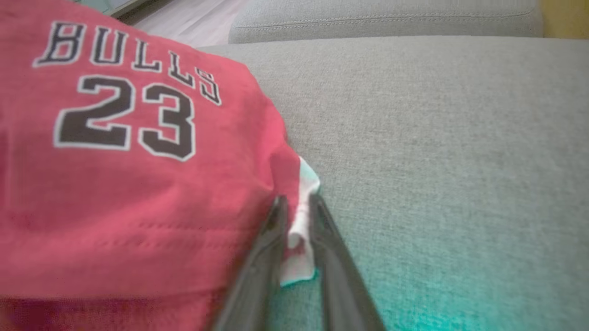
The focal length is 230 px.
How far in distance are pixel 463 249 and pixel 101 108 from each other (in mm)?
136

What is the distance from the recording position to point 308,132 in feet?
0.437

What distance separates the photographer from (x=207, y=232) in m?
0.074

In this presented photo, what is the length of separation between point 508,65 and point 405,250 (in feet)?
0.504

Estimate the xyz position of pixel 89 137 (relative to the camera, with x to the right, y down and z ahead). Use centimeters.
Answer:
(-6.2, -1.4, 6.6)

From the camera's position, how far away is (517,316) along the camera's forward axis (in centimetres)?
6.7

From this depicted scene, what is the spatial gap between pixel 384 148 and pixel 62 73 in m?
0.130

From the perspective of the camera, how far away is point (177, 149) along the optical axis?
8.2 centimetres

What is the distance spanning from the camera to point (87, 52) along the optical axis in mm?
78

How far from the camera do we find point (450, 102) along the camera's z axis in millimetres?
128

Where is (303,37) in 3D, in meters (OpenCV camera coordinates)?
(0.016, -0.259, 0.397)

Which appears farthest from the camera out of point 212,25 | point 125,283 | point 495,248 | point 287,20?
point 212,25

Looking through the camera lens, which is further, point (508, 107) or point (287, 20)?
point (287, 20)

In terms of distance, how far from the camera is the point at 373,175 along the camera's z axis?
107mm

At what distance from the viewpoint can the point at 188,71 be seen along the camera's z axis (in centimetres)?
11.1

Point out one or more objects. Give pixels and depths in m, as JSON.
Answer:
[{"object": "garment", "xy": [129, 184], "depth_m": 0.067}]

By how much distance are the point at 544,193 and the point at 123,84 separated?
0.170 metres
